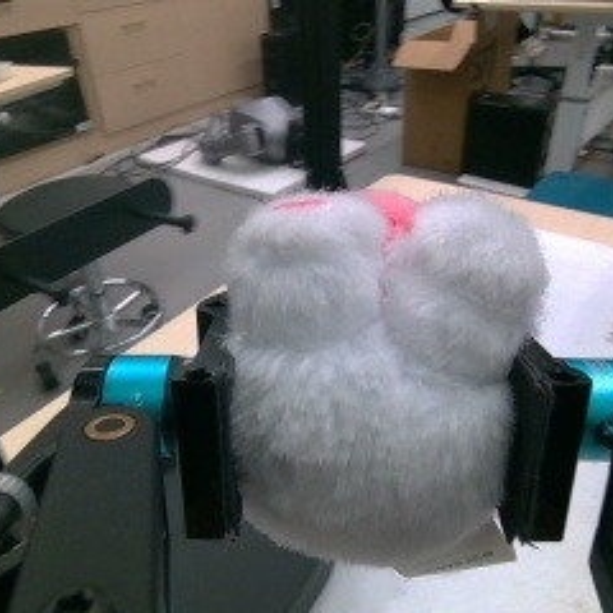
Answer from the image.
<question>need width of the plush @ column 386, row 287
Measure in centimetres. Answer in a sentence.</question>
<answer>The width across the plush @ column 386, row 287 works out to 3.9 centimetres.</answer>
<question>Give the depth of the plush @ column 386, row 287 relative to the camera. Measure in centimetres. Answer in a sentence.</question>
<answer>Relative to the camera, the plush @ column 386, row 287 sits at a depth of 8.0 centimetres.</answer>
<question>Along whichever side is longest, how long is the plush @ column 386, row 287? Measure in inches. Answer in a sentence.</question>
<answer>The longest visible dimension of the plush @ column 386, row 287 is 2.3 inches.</answer>
